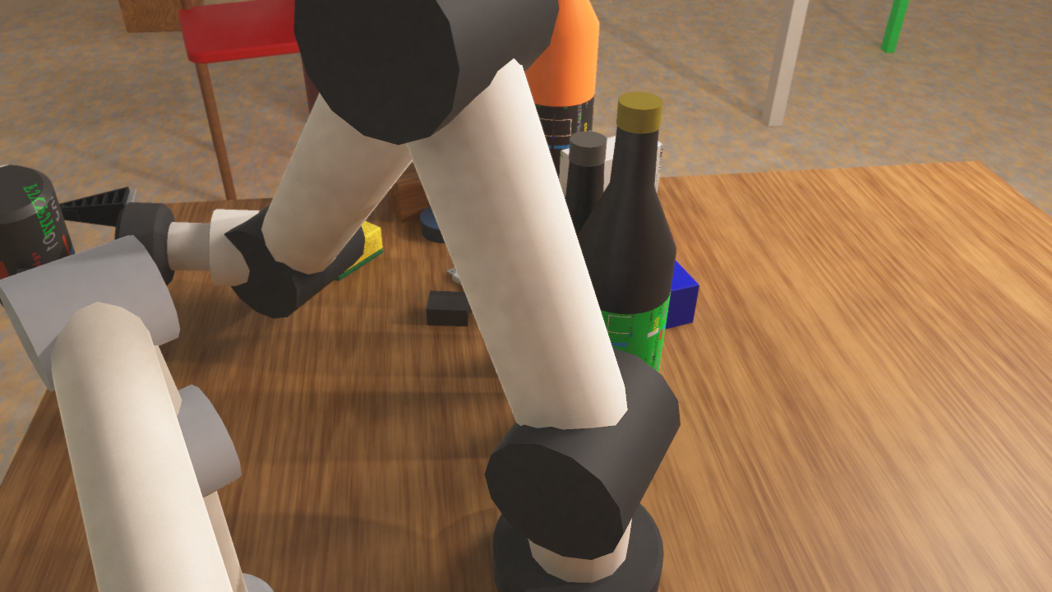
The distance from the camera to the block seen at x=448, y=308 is 82.3 cm.
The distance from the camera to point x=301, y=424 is 71.9 cm.
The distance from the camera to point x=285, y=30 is 226.9 cm.
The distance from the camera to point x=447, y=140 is 40.6 cm.
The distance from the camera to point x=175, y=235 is 74.0 cm.
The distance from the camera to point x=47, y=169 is 256.2 cm.
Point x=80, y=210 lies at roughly 76.3 cm from the camera.
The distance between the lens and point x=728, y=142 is 279.8 cm.
